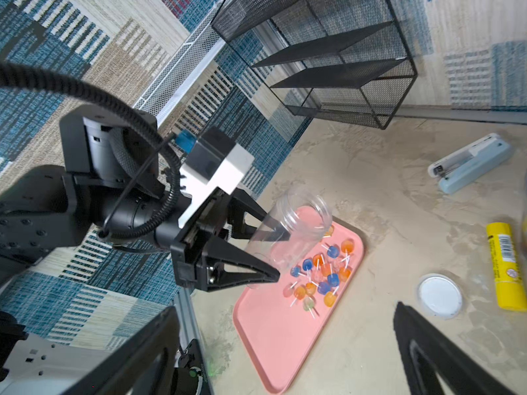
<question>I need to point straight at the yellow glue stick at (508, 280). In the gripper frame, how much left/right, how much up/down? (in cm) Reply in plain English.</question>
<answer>The alignment correction needed for the yellow glue stick at (508, 280) in the gripper's frame is 25.8cm to the right and 11.3cm down.</answer>
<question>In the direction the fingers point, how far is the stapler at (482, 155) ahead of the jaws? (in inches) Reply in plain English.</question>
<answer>The along-axis distance from the fingertips to the stapler at (482, 155) works out to 10.7in.</answer>
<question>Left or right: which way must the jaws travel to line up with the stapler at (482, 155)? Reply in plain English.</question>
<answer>In the photo, the stapler at (482, 155) is found to the right of the gripper.</answer>
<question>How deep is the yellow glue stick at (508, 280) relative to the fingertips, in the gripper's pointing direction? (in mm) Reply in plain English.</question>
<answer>The yellow glue stick at (508, 280) lies ahead of the gripper tips, along the gripper axis, by 132mm.</answer>
